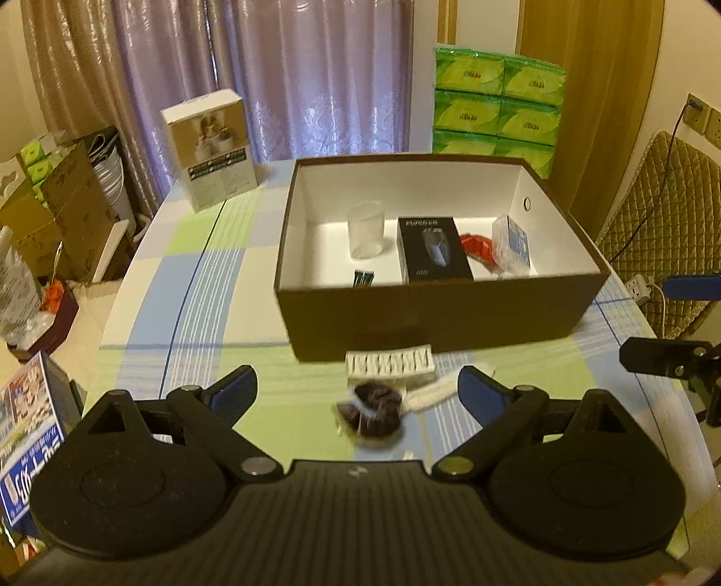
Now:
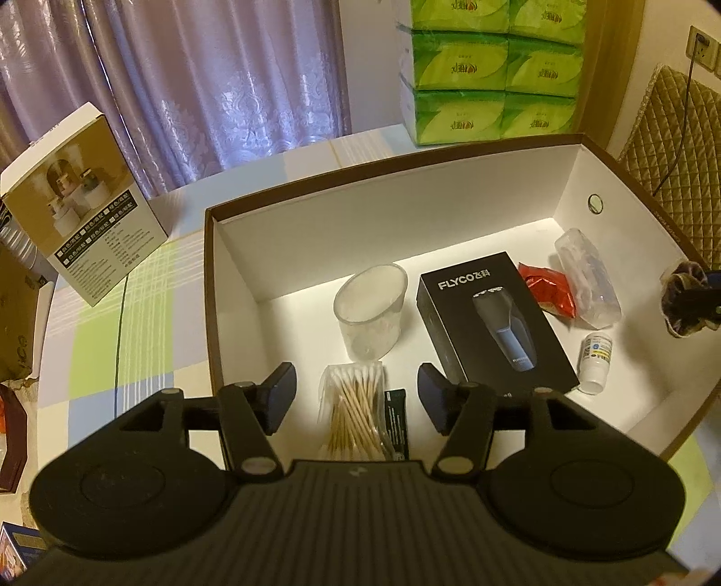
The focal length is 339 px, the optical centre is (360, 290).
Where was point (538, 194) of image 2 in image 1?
[490, 195]
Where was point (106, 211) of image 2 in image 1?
[228, 155]
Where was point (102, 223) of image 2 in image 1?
[223, 162]
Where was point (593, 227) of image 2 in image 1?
[525, 219]
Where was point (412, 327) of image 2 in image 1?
[390, 250]
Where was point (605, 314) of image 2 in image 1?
[513, 264]
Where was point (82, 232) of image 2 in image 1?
[209, 163]
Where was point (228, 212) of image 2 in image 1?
[306, 163]
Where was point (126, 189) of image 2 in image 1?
[243, 147]
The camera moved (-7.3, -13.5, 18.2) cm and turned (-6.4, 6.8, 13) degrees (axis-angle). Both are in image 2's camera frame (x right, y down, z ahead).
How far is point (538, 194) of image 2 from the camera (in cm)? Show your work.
Same point in image 1: (490, 195)
Lens distortion: too large to triangulate
Depth ≈ 27.9 cm
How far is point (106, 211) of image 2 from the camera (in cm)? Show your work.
Same point in image 1: (228, 155)
Lens distortion: too large to triangulate
Depth ≈ 25.7 cm
